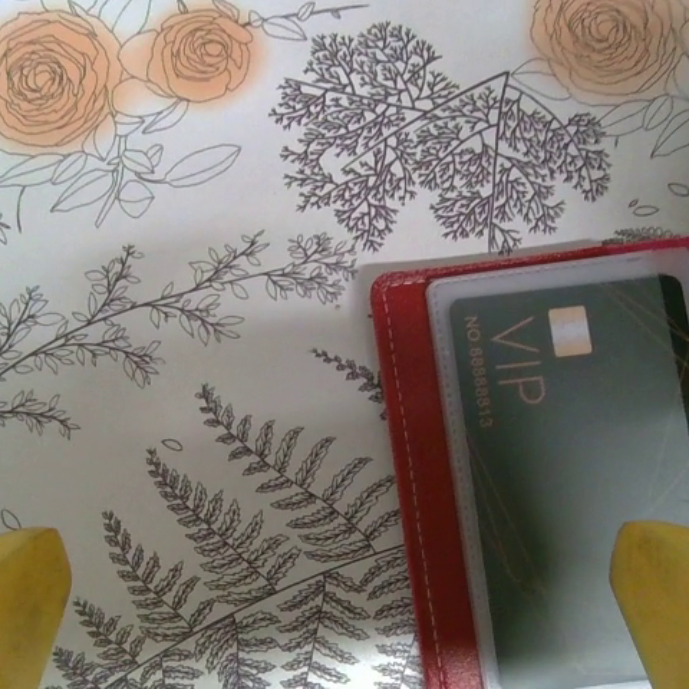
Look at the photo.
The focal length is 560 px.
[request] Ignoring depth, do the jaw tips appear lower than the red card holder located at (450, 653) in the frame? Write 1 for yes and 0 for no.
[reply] 0.
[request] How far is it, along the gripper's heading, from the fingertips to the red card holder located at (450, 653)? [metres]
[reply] 0.011 metres or so.
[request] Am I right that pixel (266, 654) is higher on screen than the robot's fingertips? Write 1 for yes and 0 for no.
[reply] 0.
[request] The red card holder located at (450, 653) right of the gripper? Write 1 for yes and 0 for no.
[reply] 1
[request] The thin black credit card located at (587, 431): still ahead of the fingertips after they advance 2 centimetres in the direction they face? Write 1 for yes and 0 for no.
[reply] 1
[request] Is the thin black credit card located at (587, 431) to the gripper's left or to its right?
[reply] Right, as far as I can tell.
